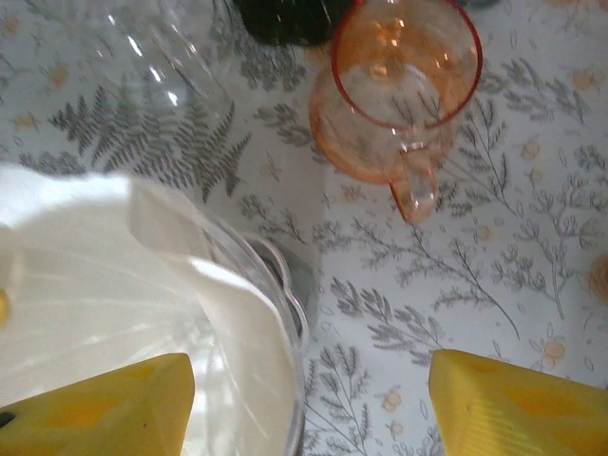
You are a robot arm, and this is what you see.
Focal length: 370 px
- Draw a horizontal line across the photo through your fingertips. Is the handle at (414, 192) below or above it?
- above
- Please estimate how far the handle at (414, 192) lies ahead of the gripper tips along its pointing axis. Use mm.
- 113mm
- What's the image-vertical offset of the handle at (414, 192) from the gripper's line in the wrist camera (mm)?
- up 7mm
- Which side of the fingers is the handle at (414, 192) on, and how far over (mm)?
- right 56mm
